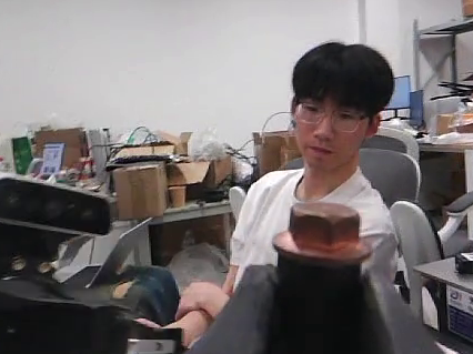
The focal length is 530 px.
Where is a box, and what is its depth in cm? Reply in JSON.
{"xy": [141, 184], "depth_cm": 213.4}
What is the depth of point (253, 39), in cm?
375.8
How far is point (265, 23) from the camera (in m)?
3.79
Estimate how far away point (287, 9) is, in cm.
386.2
